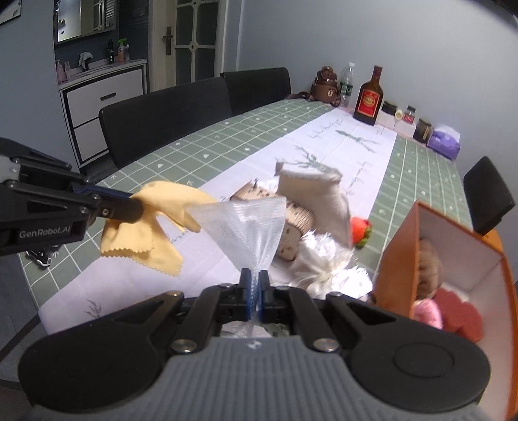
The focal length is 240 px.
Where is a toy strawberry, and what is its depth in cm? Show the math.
Position in the image: (360, 227)
Opposite edges: (360, 217), (363, 247)
Size in pixels = √((363 − 360)² + (247 − 217)²) = 30 px
Real size ≈ 4.8 cm
Distance = focal length × real size / size in pixels = 240 × 4.8 / 30 = 38.4 cm
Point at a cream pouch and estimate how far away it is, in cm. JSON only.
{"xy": [318, 194], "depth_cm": 30.1}
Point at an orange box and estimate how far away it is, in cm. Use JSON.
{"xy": [398, 256], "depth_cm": 27.9}
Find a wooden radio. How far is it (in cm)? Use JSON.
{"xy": [295, 217], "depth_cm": 30.6}
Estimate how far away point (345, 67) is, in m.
0.910
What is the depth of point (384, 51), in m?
0.762
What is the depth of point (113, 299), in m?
0.267
